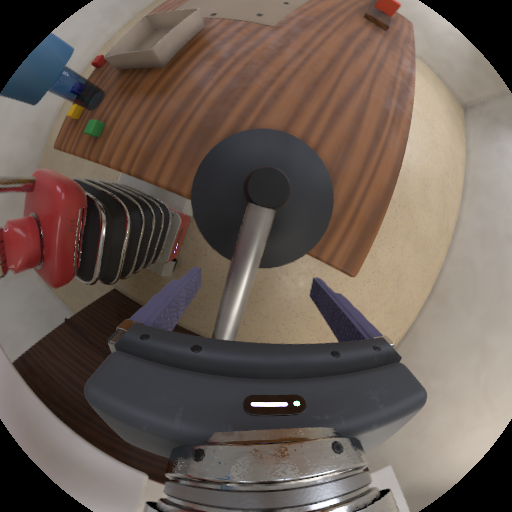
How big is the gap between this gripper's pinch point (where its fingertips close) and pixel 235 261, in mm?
35

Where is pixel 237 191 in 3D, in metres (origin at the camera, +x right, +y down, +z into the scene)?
(-0.027, -0.094, 0.255)

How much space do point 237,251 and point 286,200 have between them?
79mm

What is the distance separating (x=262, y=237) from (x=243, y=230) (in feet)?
0.073

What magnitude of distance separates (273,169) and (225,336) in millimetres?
213

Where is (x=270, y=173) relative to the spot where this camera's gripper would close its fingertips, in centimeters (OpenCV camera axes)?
(1.4, -11.8, -2.6)

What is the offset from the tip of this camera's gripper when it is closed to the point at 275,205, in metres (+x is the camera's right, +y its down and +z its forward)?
(0.019, -0.084, -0.018)

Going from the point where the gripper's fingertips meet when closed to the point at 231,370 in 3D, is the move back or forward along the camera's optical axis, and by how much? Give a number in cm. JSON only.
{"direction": "back", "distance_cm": 15.0}

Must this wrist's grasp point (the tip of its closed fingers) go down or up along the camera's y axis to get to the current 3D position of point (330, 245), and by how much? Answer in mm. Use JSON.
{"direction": "up", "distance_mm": 49}

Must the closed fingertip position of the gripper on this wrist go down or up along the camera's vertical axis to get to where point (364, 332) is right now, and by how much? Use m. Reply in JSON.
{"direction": "down", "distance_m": 0.020}

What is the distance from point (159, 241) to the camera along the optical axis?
32.03 inches

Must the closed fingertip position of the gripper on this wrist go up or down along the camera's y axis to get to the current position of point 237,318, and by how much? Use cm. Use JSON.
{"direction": "down", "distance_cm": 4.9}

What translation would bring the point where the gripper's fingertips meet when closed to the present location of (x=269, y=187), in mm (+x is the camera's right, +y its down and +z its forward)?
(13, -103, -23)

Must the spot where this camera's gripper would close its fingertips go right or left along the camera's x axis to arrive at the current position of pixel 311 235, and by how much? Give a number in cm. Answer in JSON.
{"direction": "right", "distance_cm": 8.8}

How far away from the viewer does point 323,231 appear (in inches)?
11.34

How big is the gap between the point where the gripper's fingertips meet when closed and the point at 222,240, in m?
0.109

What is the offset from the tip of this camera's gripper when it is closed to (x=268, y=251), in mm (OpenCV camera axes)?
(18, -38, 79)

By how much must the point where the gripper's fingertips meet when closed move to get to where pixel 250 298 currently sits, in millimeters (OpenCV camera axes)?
(-38, 252, 987)

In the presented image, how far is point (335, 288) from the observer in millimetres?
1186

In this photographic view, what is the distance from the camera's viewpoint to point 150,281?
1.162 metres
